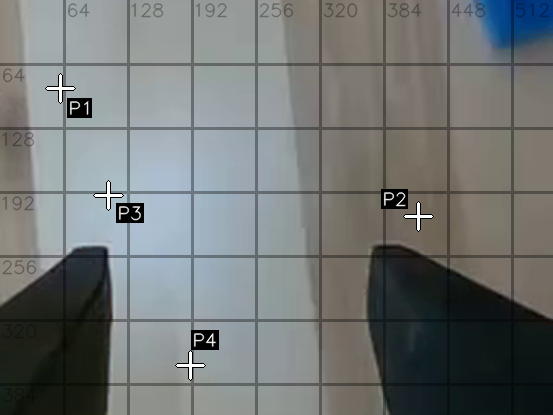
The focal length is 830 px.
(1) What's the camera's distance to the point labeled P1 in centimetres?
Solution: The point labeled P1 sits about 27.0 centimeters away.
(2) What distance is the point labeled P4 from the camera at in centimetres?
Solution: About 26.7 centimeters.
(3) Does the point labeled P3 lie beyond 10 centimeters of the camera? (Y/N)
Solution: Y
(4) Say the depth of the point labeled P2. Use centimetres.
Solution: 25.8 centimeters or so.
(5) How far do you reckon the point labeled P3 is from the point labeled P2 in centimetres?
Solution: 9.8 centimeters
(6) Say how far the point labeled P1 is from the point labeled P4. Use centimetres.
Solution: I'd say 10.0 centimeters.
